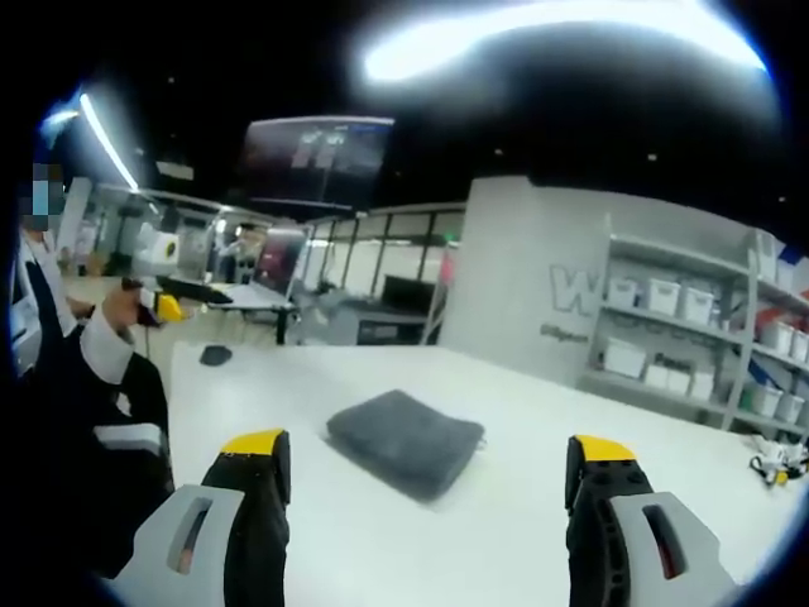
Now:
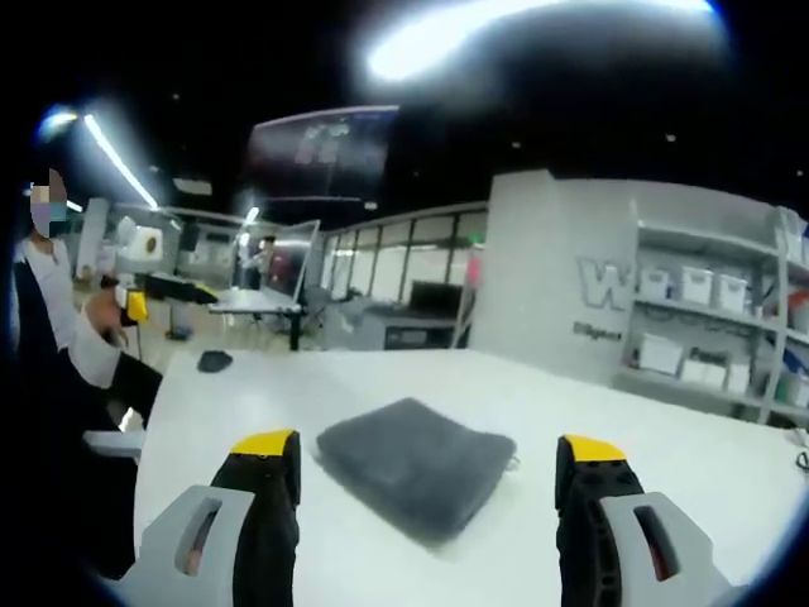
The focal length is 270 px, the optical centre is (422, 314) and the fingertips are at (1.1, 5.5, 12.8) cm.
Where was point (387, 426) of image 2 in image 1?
[382, 413]
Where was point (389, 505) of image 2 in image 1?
[391, 473]
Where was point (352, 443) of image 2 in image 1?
[356, 426]
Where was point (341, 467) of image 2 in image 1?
[349, 445]
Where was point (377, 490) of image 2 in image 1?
[380, 462]
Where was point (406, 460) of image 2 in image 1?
[400, 439]
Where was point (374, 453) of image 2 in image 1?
[375, 434]
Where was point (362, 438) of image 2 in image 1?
[364, 422]
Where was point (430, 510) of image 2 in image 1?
[421, 477]
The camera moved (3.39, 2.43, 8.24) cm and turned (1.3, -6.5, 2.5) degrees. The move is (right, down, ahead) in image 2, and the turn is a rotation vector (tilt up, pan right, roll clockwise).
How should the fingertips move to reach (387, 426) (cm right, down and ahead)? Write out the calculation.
Same point in image 1: (382, 413)
Lens distortion: small
With the camera's turn undone = (382, 413) rotated by (-1.3, 6.5, -2.5) degrees = (417, 420)
Shift in x = 417 − 387 = 30 px
Pixels from centre = 417 − 422 = -5 px
Depth = (focal length × move right − pixels from centre × move ahead) ÷ shift = (270 × 3.39 − (-5) × 8.24) ÷ 30 = (915.3 − (-41.2)) ÷ 30 = 956.5 ÷ 30 = 31.9 cm
Right of the camera ≈ -4.4 cm
Down from the camera ≈ 14.2 cm
From the fingertips = (right, down, depth) − fingertips = (-4.4, 14.2, 31.9) − (1.1, 5.5, 12.8) = (-5.5, 8.7, 19.1) cm
Between the fingers? no
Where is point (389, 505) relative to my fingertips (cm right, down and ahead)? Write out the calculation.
Same point in image 1: (391, 473)
Lens distortion: large, but it mostly cancels out here
With the camera's turn undone = (391, 473) rotated by (-1.3, 6.5, -2.5) degrees = (429, 481)
Shift in x = 429 − 389 = 40 px
Pixels from centre = 429 − 422 = 7 px
Depth = (focal length × move right − pixels from centre × move ahead) ÷ shift = (270 × 3.39 − 7 × 8.24) ÷ 40 = (915.3 − 57.68) ÷ 40 = 857.62 ÷ 40 = 21.4 cm
Right of the camera ≈ -3.1 cm
Down from the camera ≈ 18.6 cm
From the fingertips = (right, down, depth) − fingertips = (-3.1, 18.6, 21.4) − (1.1, 5.5, 12.8) = (-4.2, 13.1, 8.6) cm
Between the fingers? no
